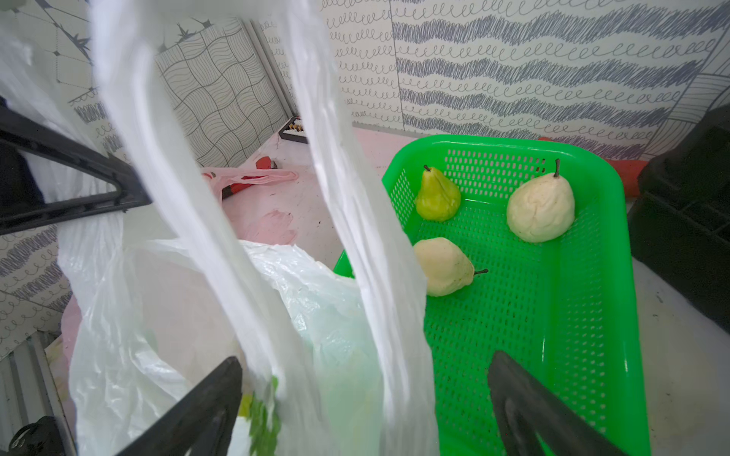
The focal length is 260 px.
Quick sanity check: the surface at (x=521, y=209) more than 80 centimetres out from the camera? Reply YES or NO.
NO
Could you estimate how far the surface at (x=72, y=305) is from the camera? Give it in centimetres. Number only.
40.4
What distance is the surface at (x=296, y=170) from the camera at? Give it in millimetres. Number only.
598
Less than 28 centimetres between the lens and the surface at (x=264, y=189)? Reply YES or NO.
NO
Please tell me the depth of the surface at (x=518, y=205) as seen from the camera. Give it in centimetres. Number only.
33.0
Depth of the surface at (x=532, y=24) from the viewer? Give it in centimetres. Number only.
35.8
